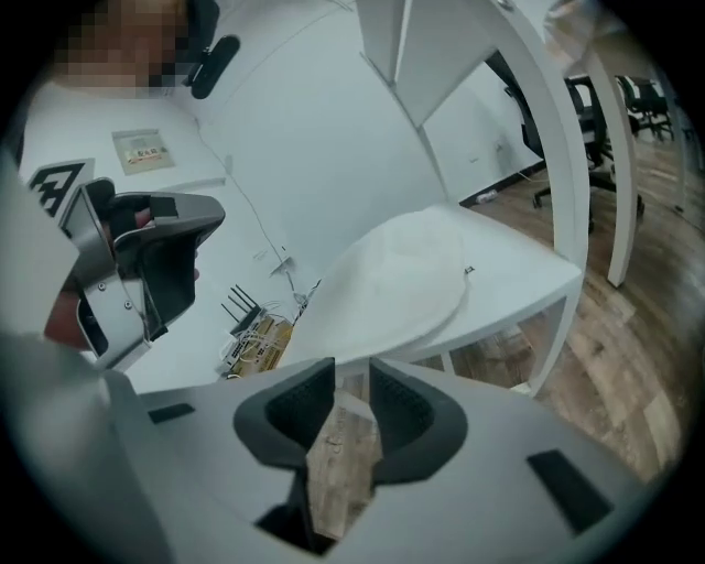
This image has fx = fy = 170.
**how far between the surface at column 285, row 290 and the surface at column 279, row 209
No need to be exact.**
2 feet.

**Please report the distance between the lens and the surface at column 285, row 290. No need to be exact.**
4 feet.

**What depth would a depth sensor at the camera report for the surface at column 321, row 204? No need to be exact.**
4 feet.

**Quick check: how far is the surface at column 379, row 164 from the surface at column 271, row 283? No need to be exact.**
4 feet.

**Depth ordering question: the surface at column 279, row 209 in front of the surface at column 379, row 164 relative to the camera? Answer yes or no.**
No.

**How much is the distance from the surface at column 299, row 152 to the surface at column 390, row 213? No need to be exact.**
3 feet.

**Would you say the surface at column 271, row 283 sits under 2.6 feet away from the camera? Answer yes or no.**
No.

